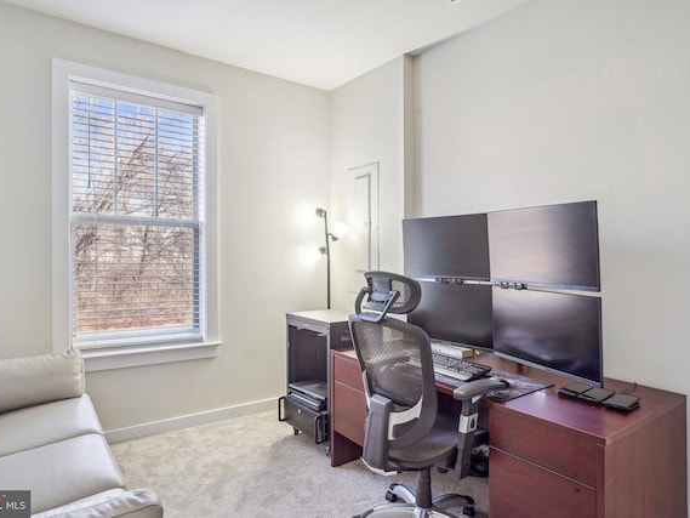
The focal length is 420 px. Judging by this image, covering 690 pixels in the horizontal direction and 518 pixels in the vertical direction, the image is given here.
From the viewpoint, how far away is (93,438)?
188cm

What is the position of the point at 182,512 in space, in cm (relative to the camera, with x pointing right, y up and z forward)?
(-81, -126, 205)

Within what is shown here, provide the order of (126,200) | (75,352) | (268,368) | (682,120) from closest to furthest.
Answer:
1. (682,120)
2. (75,352)
3. (126,200)
4. (268,368)

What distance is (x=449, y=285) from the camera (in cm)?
242

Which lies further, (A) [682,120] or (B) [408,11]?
(B) [408,11]

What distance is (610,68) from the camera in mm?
2026

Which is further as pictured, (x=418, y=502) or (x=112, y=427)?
(x=112, y=427)

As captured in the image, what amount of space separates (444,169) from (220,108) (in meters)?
1.75

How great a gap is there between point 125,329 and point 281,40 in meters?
2.28

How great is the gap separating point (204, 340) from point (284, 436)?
926mm

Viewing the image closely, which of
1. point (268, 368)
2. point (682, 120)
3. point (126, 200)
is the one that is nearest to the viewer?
point (682, 120)

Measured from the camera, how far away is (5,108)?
2426 mm

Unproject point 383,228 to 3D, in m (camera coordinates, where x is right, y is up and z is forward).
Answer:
(0.29, 0.23, 3.20)

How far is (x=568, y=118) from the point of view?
7.17ft

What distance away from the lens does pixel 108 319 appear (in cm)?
283

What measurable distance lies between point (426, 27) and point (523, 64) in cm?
67

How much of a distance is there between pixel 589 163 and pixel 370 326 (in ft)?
4.51

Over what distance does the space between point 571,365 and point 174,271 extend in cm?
260

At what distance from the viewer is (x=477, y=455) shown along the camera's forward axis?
253cm

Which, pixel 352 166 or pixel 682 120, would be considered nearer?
pixel 682 120

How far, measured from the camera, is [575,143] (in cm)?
216

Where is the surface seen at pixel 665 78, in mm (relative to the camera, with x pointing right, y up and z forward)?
(1393, 788, 1853)

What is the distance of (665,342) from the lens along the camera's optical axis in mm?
1861
